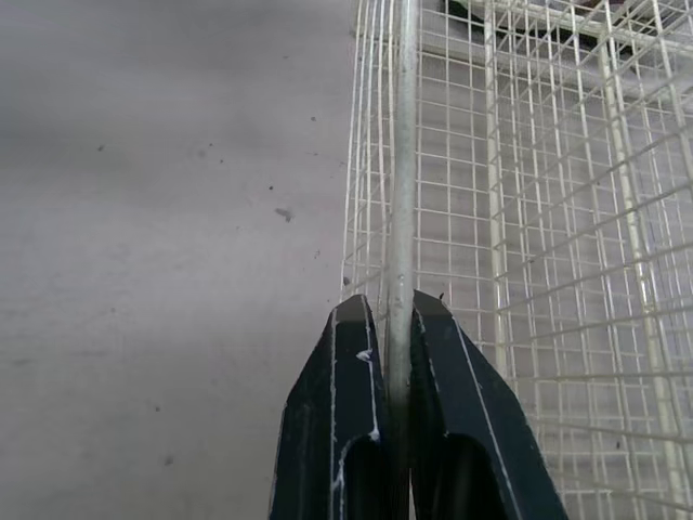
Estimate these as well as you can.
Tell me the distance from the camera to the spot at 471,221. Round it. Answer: ~0.19m
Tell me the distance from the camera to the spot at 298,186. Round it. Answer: ~0.18m
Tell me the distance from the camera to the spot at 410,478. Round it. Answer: ~0.07m
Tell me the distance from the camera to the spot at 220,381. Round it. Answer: ~0.16m
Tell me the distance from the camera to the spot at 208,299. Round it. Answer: ~0.16m
